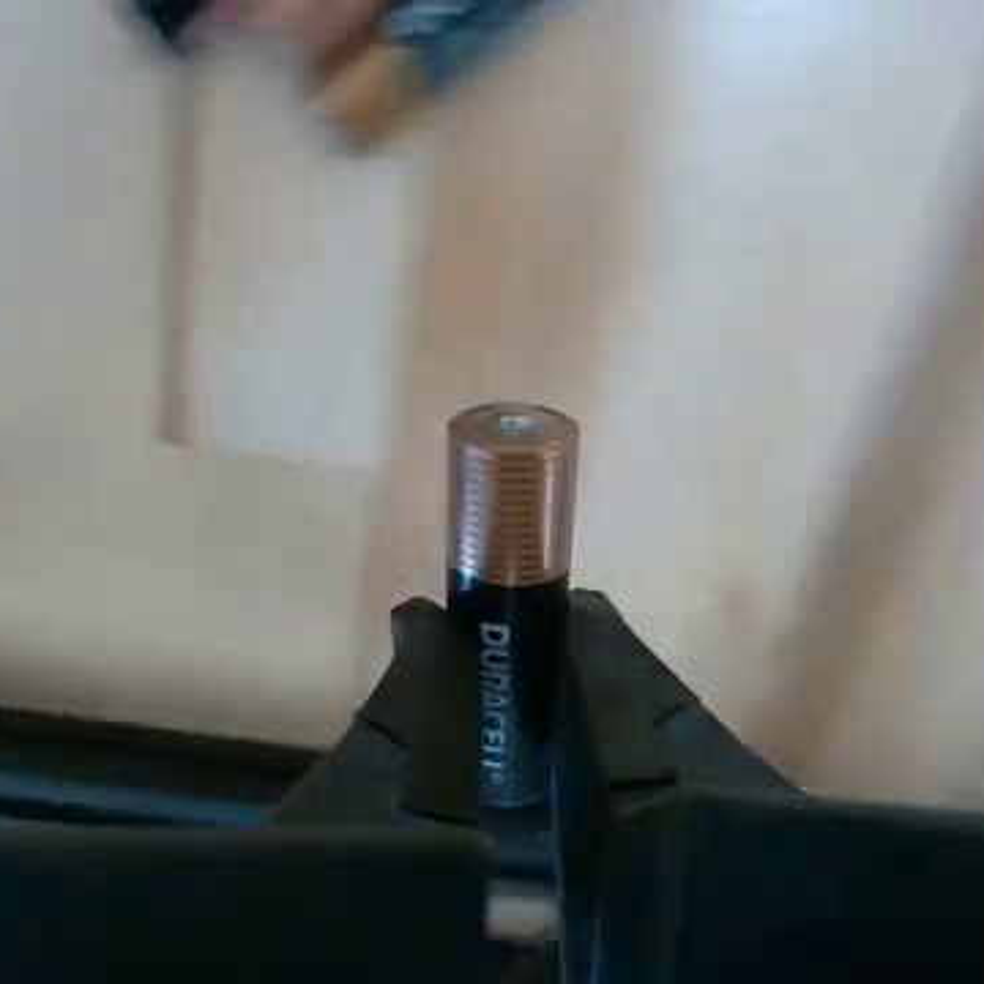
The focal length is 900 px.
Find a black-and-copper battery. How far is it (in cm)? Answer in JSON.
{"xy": [512, 438], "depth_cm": 9.3}
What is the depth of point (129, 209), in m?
0.155
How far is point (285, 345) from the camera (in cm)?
16.4
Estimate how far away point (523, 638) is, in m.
0.094
